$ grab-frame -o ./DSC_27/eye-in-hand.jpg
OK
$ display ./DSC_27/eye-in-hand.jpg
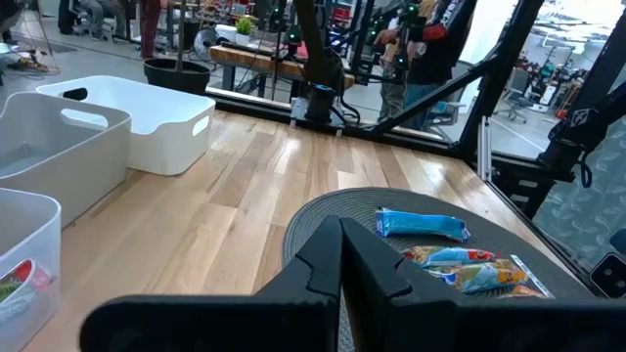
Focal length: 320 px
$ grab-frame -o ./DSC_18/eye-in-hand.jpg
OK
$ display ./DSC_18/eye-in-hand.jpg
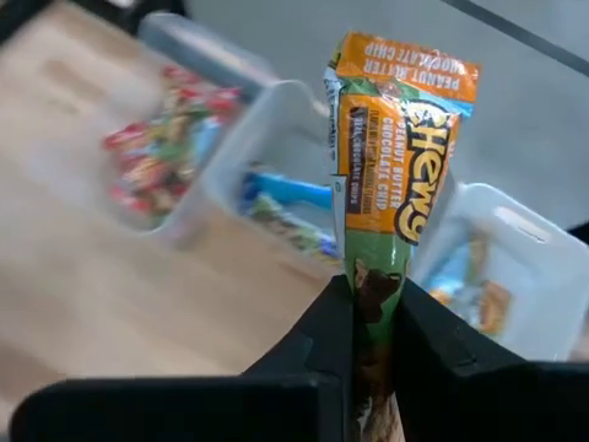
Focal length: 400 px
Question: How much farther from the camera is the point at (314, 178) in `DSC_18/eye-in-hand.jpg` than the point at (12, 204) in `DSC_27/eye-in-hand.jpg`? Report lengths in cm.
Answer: 20.0cm.

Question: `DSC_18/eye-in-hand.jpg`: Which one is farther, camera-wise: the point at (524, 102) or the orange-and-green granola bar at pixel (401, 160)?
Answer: The point at (524, 102).

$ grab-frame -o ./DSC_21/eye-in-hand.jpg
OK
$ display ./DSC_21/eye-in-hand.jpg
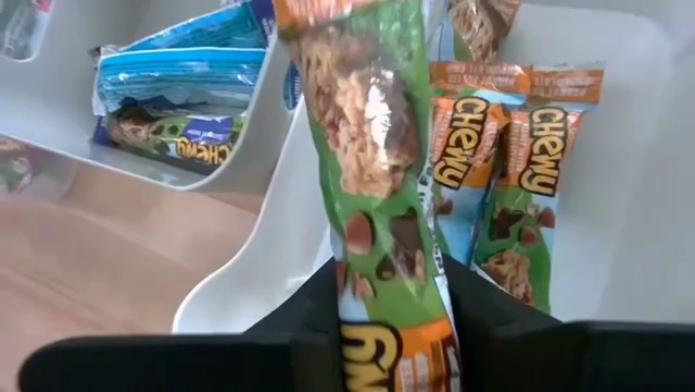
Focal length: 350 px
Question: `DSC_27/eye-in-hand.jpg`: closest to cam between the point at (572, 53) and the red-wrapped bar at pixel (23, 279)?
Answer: The red-wrapped bar at pixel (23, 279).

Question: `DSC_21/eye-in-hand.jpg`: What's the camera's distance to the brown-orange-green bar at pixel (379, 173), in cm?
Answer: About 6.0cm.

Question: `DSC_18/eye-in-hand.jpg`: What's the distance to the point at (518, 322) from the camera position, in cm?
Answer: About 37.1cm.

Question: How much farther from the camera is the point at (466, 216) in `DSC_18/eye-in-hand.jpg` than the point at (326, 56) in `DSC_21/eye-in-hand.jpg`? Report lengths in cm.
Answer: 32.2cm.

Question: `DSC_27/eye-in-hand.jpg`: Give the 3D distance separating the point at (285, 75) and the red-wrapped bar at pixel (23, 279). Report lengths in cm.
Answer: About 173.9cm.

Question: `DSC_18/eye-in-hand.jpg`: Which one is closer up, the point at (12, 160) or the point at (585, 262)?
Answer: The point at (585, 262).

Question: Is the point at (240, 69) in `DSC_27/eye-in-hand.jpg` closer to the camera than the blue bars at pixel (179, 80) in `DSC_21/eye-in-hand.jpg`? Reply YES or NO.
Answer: NO.

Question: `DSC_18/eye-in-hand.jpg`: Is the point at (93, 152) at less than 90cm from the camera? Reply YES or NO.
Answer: YES.

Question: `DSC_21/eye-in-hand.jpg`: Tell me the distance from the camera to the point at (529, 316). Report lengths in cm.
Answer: About 6.2cm.

